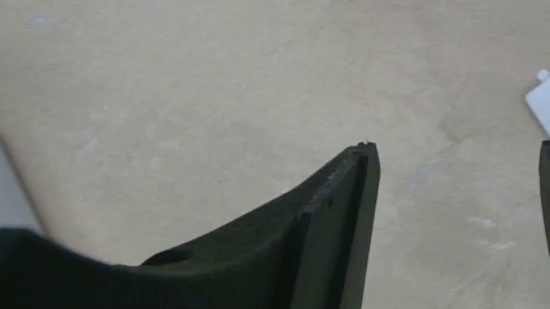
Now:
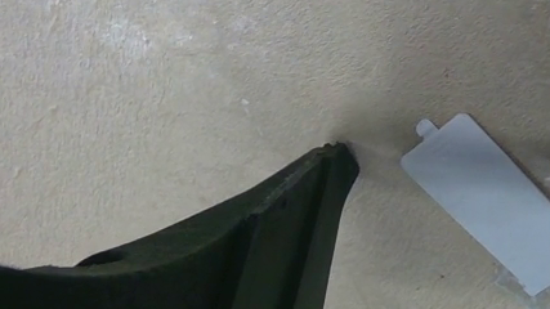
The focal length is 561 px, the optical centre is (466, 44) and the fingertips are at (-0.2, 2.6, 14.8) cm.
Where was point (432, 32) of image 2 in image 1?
out of view
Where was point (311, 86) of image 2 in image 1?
[473, 39]
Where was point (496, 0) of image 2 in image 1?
out of view
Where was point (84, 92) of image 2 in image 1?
[316, 29]
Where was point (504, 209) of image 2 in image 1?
out of view
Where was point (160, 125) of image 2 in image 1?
[363, 59]
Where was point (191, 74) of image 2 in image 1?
[396, 22]
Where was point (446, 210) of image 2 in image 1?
out of view
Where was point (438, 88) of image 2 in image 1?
out of view
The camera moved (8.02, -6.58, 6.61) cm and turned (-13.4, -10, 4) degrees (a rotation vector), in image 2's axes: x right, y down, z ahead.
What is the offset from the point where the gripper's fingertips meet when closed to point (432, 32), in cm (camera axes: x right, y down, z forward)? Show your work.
In image 1: out of view, so can't triangulate
Estimated depth: about 14.2 cm
Right of the camera = (x - centre x) * depth / focal length = (432 - 466) * 14.2 / 561 = -0.9 cm
Down from the camera = (y - centre y) * depth / focal length = (32 - 44) * 14.2 / 561 = -0.3 cm
Offset = (right, down, depth) - fingertips = (-0.9, -0.3, 14.2) - (-0.2, 2.6, 14.8) = (-0.7, -2.9, -0.6) cm
Would closing now pinch that exact spot? no
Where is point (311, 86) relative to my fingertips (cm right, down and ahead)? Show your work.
In image 1: (473, 39)
Lens distortion: small
With the camera's turn undone = (473, 39) rotated by (13.4, 10, -4) degrees = (569, -101)
Parallax in x = 569 - 311 = 258 px
Pixels from centre = 569 - 466 = 103 px
Depth = (focal length * move right - pixels from centre * move ahead) / parallax = (561 * 8.02 - 103 * 6.61) / 258 = (4499.22 - 680.83) / 258 = 3818.39 / 258 = 14.8 cm
Right of the camera = (x - centre x) * depth / focal length = (311 - 466) * 14.8 / 561 = -4.1 cm
Down from the camera = (y - centre y) * depth / focal length = (86 - 44) * 14.8 / 561 = 1.1 cm
Offset = (right, down, depth) - fingertips = (-4.1, 1.1, 14.8) - (-0.2, 2.6, 14.8) = (-3.9, -1.5, 0.0) cm
Would closing now pinch that exact spot? maybe
